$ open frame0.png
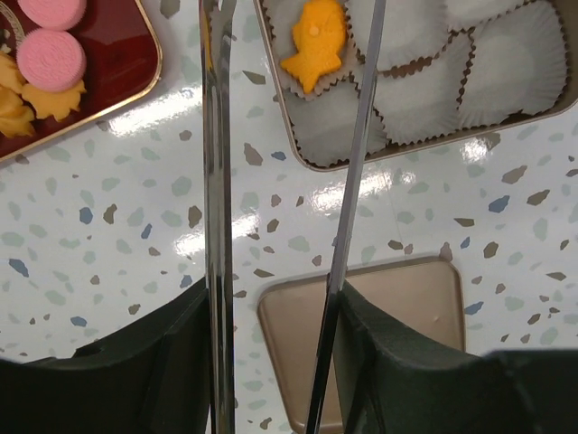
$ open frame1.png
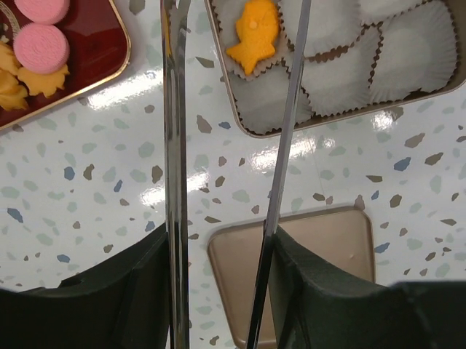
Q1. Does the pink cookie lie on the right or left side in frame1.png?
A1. left

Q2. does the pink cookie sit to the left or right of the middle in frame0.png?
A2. left

